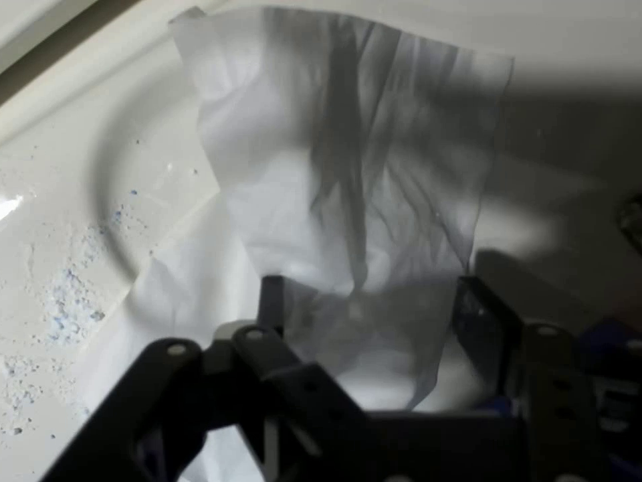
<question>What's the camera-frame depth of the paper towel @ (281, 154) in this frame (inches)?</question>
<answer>Approximately 6.4 inches.</answer>
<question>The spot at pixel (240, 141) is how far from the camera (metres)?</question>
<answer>Approximately 0.165 metres.</answer>
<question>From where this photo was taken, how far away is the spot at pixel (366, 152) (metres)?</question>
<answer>Approximately 0.176 metres.</answer>
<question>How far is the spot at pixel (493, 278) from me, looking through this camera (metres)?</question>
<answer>Approximately 0.229 metres.</answer>
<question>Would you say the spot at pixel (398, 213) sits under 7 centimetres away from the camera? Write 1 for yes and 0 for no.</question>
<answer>0</answer>
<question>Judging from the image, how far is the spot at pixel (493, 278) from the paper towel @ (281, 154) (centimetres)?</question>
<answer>Approximately 12.2 centimetres.</answer>
